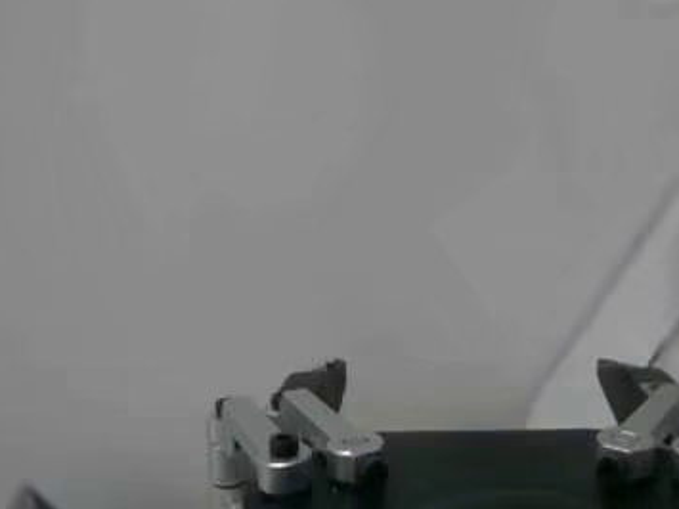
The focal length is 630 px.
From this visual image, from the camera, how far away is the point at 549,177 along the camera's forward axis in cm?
63.7

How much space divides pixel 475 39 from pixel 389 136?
0.131 meters

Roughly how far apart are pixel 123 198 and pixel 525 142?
431 millimetres

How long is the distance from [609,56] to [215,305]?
497 millimetres

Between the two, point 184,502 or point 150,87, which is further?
point 184,502

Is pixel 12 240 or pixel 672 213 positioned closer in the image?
pixel 672 213

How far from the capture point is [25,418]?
2.642 ft

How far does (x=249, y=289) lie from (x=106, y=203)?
0.581ft

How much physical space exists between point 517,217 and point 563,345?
0.523 feet

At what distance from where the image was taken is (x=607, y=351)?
59.1 cm

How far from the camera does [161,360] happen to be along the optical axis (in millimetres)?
760

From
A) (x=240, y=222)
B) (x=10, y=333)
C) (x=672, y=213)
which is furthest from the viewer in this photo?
(x=10, y=333)

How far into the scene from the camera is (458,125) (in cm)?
63.7

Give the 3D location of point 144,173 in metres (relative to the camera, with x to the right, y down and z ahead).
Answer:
(-0.203, -0.087, 0.702)

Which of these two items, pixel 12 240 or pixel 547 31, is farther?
pixel 12 240

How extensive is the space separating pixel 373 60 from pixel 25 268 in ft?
1.470

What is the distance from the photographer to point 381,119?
0.647 metres

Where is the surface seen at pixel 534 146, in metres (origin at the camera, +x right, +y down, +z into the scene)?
(0.203, -0.112, 0.631)

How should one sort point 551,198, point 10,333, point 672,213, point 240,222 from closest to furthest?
point 672,213
point 551,198
point 240,222
point 10,333

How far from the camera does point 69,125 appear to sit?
701mm

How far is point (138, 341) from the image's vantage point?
29.81 inches

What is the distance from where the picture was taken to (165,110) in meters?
0.680

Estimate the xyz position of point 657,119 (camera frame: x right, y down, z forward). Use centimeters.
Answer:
(32.6, -13.9, 60.4)
